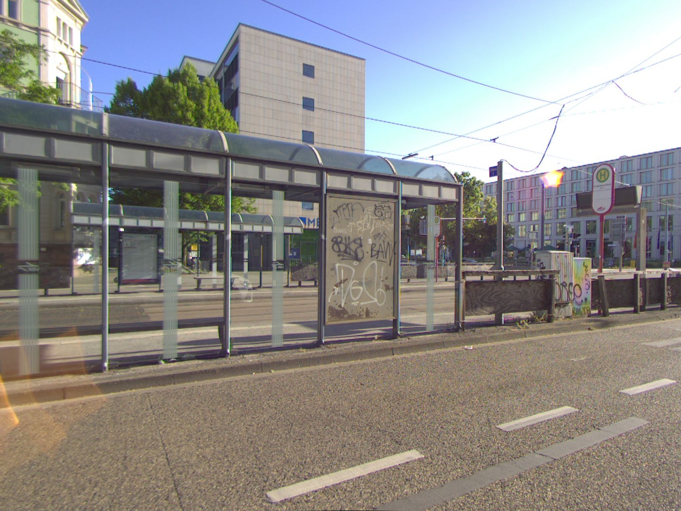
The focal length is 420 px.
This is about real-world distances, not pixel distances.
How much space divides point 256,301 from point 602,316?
9.38 m

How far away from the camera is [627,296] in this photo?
10.6 m

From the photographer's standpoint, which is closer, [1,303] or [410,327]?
[410,327]

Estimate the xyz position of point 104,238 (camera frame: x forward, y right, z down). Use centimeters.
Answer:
(499, -277, -19)

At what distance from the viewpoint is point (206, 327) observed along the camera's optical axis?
733 centimetres

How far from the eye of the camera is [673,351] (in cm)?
634

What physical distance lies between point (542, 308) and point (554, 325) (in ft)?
2.65

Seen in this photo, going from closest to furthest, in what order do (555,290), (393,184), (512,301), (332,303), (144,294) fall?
(332,303)
(393,184)
(512,301)
(555,290)
(144,294)

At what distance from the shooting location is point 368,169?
650 centimetres

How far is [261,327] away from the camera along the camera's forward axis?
7.38 metres

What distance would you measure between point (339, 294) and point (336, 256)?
544 mm

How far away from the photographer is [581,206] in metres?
12.3

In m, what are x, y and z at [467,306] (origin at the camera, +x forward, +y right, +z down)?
(7.74, 2.37, 0.92)

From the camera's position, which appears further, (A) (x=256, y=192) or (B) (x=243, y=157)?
(A) (x=256, y=192)

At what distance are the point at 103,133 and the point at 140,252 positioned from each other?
38.8ft

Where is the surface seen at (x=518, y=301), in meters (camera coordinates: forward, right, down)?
(8.34, 3.58, 0.89)

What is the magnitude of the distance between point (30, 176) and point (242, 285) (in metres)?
12.9

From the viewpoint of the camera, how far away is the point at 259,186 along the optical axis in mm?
7303

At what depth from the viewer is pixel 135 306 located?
38.0 ft

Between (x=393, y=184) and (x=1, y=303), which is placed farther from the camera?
(x=1, y=303)

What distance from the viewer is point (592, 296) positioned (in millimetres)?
9879

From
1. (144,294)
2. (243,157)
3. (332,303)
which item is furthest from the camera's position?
(144,294)

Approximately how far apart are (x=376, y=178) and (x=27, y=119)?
440cm
